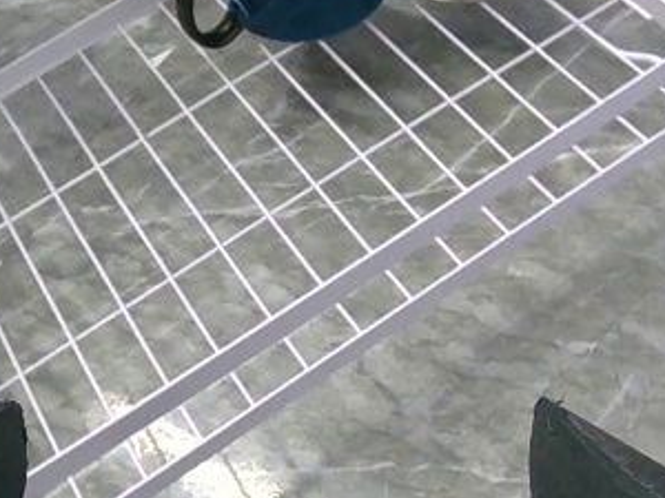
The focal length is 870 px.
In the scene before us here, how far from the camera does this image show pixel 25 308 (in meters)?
0.453

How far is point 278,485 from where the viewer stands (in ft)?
1.238

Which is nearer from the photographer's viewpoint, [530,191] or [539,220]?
[539,220]

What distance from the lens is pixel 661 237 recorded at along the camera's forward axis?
1.369 ft

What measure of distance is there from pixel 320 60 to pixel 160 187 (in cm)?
12.0

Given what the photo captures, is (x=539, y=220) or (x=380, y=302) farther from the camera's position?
(x=380, y=302)

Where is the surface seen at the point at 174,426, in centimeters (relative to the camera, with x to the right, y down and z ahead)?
(-7.4, 8.3, 40.1)

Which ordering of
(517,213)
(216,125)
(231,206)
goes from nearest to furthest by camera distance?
(517,213) < (231,206) < (216,125)

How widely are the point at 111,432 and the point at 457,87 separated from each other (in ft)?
0.942

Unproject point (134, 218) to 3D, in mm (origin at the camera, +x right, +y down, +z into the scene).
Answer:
(-108, -16, 474)

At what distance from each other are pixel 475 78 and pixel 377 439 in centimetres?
21.6

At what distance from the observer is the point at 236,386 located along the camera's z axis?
408mm

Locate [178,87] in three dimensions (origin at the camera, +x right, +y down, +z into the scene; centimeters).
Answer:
(-9.2, -9.6, 52.4)

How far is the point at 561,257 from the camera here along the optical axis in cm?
42.0

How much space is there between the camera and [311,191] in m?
0.465

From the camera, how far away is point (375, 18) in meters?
0.527

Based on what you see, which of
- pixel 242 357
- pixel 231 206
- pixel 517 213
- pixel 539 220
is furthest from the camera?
pixel 231 206

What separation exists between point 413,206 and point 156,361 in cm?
15.1

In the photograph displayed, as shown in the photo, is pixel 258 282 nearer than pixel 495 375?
No

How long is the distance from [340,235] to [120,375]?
0.426ft

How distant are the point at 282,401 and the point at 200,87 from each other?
240 mm

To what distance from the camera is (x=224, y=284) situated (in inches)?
17.37

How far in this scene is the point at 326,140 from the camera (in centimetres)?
48.4
